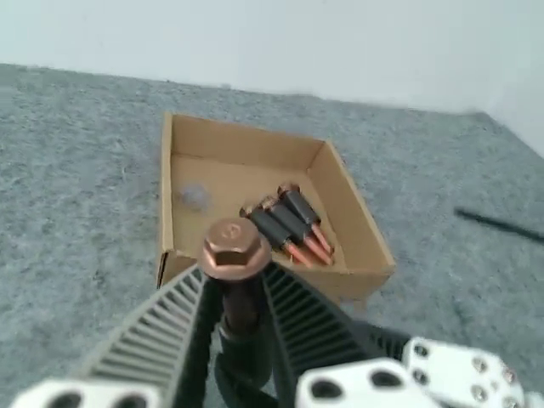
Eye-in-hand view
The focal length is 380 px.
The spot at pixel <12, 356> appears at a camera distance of 21.8 cm.
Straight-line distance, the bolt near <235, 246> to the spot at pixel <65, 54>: 45.1 cm.
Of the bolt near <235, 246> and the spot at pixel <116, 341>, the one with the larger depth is the bolt near <235, 246>.
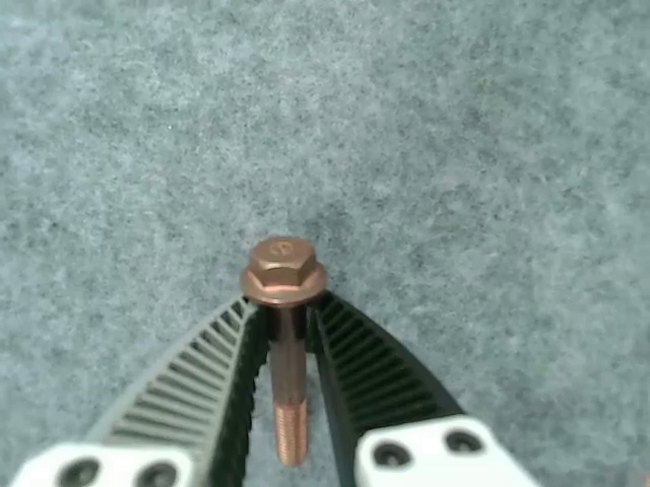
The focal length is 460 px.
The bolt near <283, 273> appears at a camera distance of 11.1 cm.
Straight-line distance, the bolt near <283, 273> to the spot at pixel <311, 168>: 4.1 cm.
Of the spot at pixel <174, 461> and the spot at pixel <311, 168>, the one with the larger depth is the spot at pixel <311, 168>.
